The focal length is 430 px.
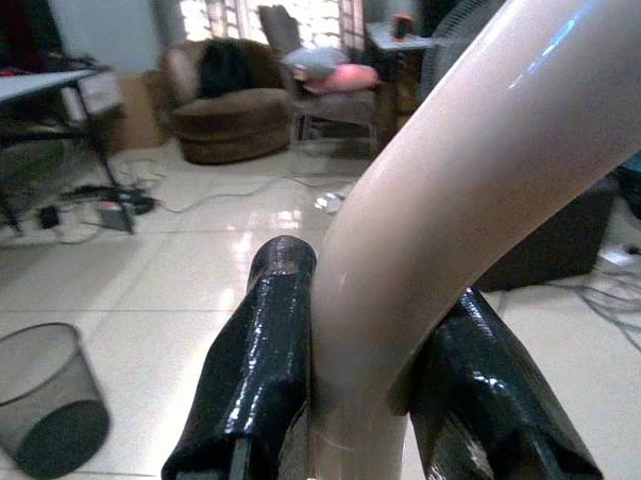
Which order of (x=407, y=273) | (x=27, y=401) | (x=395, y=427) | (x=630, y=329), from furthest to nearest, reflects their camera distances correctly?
(x=630, y=329)
(x=27, y=401)
(x=395, y=427)
(x=407, y=273)

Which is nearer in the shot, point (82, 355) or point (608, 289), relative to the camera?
point (82, 355)

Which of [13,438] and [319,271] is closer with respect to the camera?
[319,271]

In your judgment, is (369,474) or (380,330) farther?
(369,474)

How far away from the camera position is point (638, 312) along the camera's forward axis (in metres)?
1.12

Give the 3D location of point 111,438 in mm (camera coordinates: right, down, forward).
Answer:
(-455, 431, 934)

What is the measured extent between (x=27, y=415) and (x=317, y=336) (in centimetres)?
95.1

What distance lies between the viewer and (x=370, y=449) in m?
0.08

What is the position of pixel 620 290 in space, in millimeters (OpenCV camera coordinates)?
(837, 141, 1198)

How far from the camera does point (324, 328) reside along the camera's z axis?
68mm

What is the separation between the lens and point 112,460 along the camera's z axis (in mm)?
894

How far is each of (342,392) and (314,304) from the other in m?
0.01

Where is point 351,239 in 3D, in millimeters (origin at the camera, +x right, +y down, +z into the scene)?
(4, 0, 63)

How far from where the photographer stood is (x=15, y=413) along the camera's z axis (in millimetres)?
778

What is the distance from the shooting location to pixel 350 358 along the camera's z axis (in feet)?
0.22

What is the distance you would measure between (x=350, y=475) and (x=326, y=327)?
3.6 centimetres

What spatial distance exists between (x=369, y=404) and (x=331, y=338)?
0.043 ft

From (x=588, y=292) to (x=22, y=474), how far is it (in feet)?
4.73

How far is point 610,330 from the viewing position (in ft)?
3.53

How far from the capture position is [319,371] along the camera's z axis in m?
0.07

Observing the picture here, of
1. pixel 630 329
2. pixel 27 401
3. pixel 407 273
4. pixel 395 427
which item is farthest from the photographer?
pixel 630 329

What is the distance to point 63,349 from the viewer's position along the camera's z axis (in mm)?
935

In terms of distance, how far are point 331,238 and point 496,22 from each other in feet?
0.14
